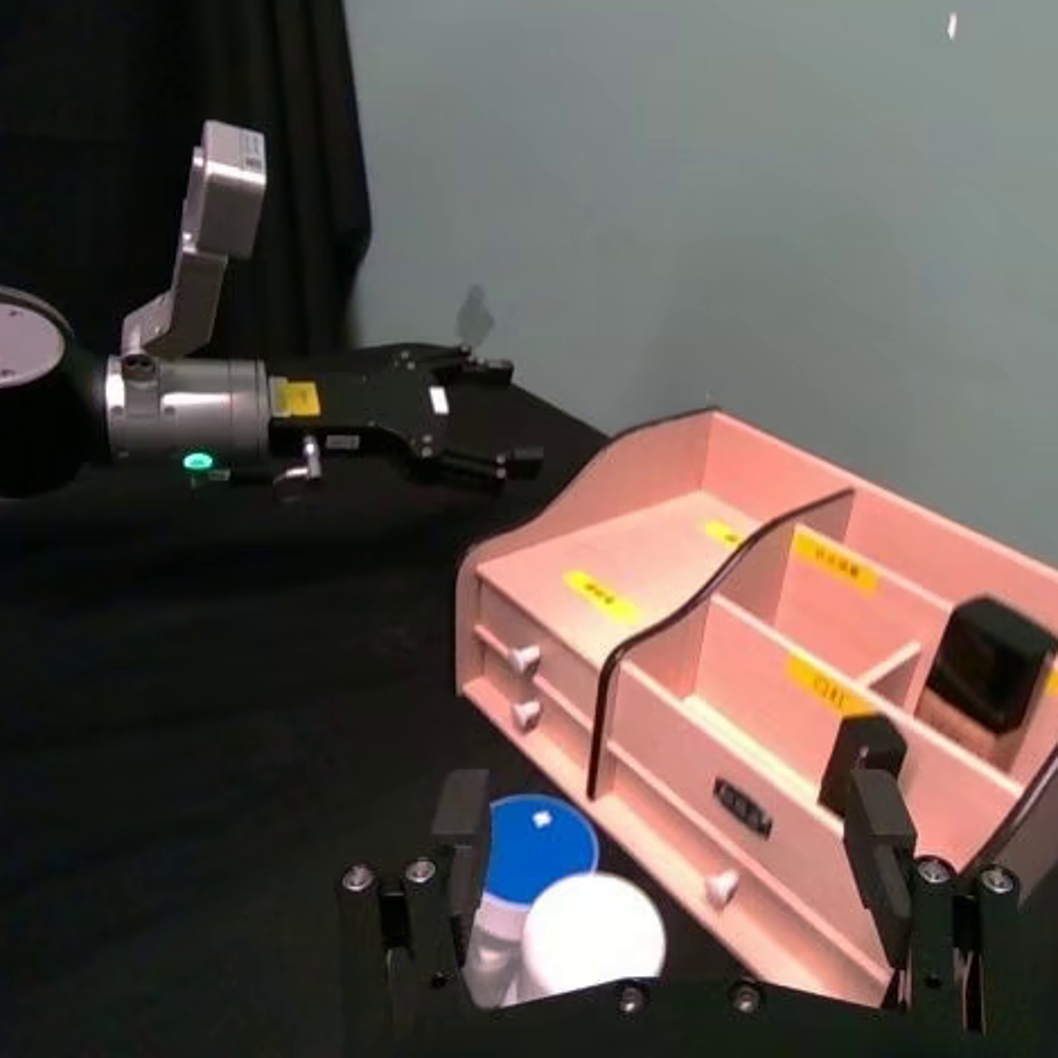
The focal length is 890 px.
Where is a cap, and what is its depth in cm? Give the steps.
Pixel: (589, 946)
Opposite edges: (523, 942), (658, 918)
Size in the image = sqrt((658 - 523)^2 + (942 - 918)^2) = 137 px
Physical size ≈ 3.3 cm
Depth = focal length * physical size / size in the image = 890 * 3.3 / 137 = 21.4 cm
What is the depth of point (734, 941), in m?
0.375
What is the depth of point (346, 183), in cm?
103.4
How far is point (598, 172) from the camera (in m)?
0.765
